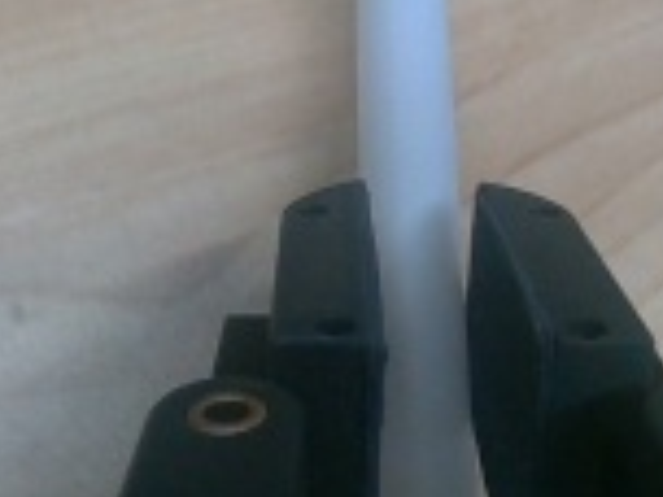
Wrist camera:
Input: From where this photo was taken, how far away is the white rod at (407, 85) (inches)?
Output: 4.3 inches
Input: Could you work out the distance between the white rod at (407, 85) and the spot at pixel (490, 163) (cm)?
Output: 2.8 centimetres
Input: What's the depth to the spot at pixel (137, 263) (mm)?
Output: 120 millimetres
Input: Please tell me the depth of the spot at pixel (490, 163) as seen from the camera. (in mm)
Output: 132 millimetres
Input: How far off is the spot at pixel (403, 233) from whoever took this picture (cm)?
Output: 10.0 centimetres
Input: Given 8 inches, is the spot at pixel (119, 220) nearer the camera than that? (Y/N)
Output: Y
